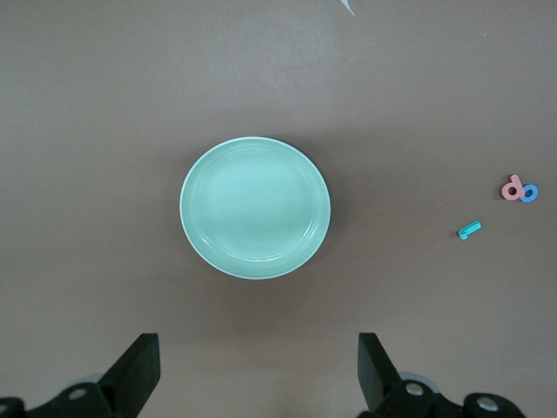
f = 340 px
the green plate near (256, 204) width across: 195 mm
